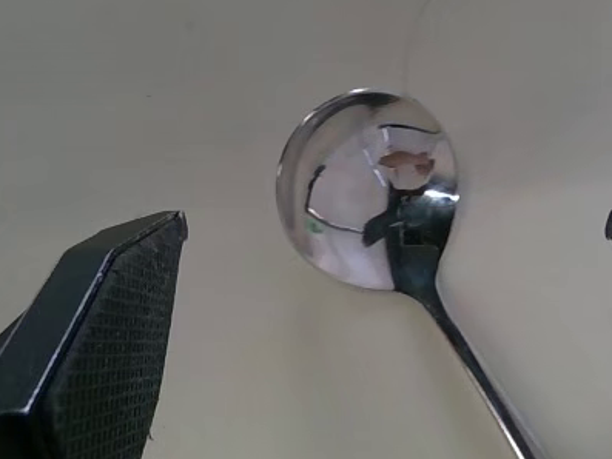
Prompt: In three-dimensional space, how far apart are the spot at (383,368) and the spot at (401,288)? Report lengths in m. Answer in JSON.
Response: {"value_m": 0.019}

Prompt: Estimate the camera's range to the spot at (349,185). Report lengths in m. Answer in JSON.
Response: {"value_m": 0.148}

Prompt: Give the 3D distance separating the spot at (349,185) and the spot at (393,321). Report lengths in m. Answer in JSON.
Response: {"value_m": 0.034}

